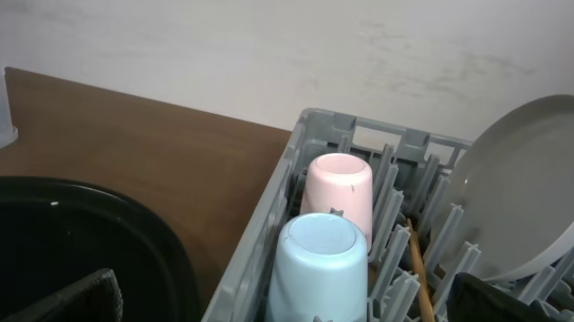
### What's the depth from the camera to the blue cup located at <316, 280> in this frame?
8.3 inches

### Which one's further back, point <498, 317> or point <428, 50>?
point <428, 50>

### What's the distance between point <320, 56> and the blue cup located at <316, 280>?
17.5 inches

